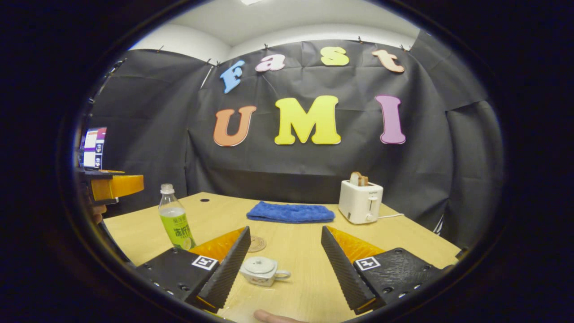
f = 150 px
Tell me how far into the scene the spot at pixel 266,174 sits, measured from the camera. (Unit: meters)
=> 0.755m
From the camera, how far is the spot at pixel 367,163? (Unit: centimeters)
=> 62.2cm
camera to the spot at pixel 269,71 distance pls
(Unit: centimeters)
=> 80.0cm
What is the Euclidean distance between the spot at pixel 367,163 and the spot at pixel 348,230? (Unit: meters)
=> 0.381m
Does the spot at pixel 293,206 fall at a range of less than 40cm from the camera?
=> nope
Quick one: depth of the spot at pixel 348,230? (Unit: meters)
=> 0.406m
